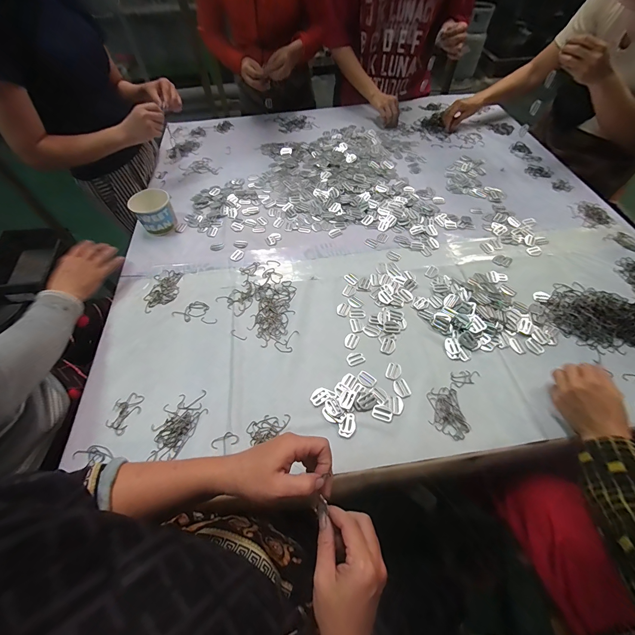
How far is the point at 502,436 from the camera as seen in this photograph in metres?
0.457

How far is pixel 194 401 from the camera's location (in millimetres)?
511

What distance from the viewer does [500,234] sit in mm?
718

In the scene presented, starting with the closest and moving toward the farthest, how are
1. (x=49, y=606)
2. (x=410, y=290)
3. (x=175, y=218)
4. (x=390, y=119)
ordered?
1. (x=49, y=606)
2. (x=410, y=290)
3. (x=175, y=218)
4. (x=390, y=119)

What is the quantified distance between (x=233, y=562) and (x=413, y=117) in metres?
1.331

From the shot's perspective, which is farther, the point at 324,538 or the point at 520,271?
the point at 520,271

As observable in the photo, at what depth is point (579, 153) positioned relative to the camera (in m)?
1.007

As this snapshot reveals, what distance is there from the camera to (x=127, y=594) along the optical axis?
20.5 centimetres

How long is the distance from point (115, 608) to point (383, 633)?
0.461 metres

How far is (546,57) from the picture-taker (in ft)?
3.159

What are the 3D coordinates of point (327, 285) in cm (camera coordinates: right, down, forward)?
(2.1, -6.9, 64.8)

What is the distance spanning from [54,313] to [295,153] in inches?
31.34

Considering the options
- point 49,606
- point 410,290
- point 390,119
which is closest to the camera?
point 49,606

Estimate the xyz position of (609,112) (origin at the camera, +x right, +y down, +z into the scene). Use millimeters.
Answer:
(764, -536, 777)

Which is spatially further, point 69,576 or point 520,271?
point 520,271

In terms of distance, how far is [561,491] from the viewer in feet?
1.490

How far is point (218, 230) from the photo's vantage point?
0.767 metres

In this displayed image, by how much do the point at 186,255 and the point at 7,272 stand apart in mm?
1116

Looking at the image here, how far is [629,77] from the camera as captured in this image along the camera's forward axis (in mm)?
808

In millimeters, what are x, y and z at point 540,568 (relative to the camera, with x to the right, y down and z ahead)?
(361, 407, 481)

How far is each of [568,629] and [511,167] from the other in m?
1.034

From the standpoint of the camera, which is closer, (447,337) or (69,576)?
(69,576)

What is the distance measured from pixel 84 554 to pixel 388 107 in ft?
4.110
